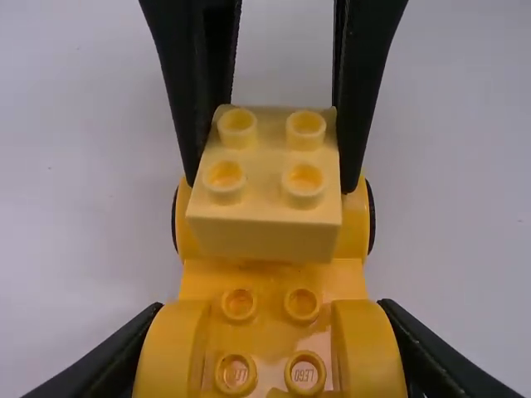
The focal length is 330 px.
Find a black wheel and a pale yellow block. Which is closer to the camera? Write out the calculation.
Black wheel: pixel (369, 191), depth ≈ 9.9 cm
Pale yellow block: pixel (244, 215), depth ≈ 7.1 cm
Depths: 7.1 < 9.9
Closer to the camera: pale yellow block
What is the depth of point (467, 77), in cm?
17.5
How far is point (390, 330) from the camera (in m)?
0.072
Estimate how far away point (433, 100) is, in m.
0.165
